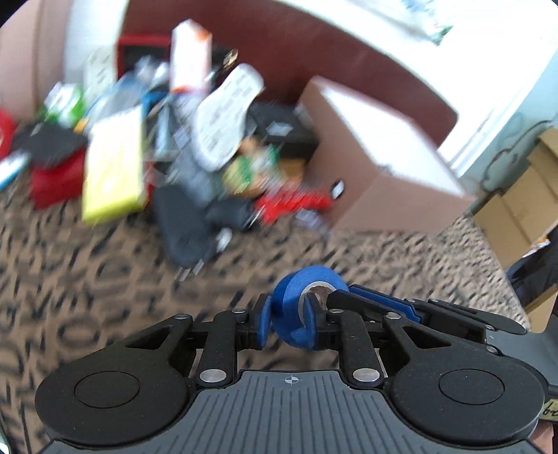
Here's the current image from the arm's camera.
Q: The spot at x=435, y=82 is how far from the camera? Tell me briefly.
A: Its depth is about 54.0 cm.
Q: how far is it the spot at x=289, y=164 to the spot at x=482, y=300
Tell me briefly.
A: About 49.2 cm, straight-line.
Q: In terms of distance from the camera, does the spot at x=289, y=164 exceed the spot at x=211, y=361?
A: Yes.
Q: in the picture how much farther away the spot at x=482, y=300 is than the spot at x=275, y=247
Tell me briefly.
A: Roughly 14.7 cm farther from the camera.
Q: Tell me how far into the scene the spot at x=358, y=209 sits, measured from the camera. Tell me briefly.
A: It's 33.4 cm away.
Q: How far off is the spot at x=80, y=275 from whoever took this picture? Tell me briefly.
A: The spot at x=80, y=275 sits about 17.7 cm away.
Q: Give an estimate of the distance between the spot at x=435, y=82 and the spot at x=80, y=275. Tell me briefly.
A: Approximately 82.9 cm.
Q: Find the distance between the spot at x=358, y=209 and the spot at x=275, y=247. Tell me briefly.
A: They're about 12.3 cm apart.
